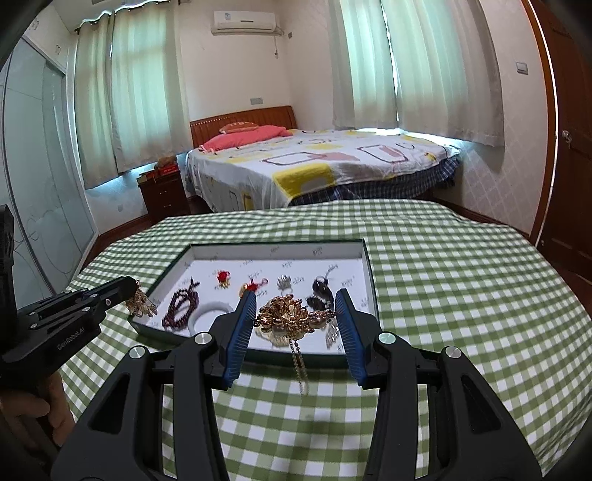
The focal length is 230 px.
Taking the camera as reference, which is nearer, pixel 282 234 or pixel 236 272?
pixel 236 272

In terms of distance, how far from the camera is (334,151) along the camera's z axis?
993 mm

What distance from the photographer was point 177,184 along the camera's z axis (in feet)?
6.560

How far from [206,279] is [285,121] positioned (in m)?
2.844

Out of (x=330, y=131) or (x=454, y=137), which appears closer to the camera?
(x=454, y=137)

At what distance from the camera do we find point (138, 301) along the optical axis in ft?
0.553

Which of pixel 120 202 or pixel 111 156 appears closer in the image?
pixel 111 156

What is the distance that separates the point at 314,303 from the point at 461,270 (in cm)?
25.1

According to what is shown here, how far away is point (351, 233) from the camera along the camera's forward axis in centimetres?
43.9

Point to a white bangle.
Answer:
[213,311]

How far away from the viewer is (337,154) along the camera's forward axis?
2.978 ft

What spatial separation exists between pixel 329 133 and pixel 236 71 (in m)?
1.517

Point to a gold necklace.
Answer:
(292,318)

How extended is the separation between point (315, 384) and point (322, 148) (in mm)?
1089

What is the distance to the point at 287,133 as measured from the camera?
7.369 ft

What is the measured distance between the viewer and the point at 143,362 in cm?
5.5

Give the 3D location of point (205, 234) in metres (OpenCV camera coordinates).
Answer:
(-0.218, -0.010, 0.525)

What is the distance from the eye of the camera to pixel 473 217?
132.6cm

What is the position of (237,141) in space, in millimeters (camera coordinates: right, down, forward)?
(-567, -947, 2018)
